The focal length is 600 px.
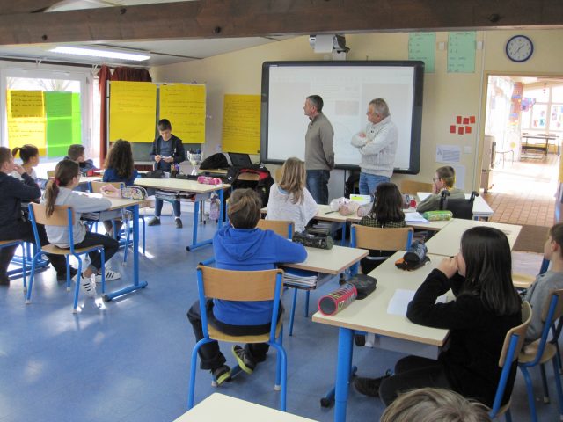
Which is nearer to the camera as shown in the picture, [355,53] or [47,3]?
[47,3]

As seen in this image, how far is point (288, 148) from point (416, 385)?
5781 mm

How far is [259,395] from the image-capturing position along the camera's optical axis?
3246 millimetres

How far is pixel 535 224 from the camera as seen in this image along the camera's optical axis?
319 inches

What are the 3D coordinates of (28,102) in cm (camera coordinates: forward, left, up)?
(732, 307, 132)

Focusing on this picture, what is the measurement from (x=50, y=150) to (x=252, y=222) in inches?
217

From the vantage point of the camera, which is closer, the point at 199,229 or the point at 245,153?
the point at 199,229

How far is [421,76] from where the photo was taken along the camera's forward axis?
712 centimetres

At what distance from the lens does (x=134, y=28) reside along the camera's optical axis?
514 centimetres

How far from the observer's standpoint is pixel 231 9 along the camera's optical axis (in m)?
4.60

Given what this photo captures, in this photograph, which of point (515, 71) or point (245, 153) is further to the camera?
point (245, 153)

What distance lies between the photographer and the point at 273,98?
797 cm

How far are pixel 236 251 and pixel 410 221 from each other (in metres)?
1.97

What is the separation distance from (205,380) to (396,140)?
137 inches

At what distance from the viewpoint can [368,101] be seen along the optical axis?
7445 mm

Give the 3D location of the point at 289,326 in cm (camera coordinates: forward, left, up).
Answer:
(409, -6, -78)

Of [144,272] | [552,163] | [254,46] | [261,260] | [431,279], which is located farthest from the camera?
[552,163]

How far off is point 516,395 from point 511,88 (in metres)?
13.7

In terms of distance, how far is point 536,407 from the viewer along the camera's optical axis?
3.17m

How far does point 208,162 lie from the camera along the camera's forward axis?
8148 millimetres

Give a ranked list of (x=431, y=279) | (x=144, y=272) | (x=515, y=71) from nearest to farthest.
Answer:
1. (x=431, y=279)
2. (x=144, y=272)
3. (x=515, y=71)

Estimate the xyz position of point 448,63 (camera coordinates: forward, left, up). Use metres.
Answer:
(7.19, -1.99, 1.75)

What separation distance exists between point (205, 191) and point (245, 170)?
1.61 metres
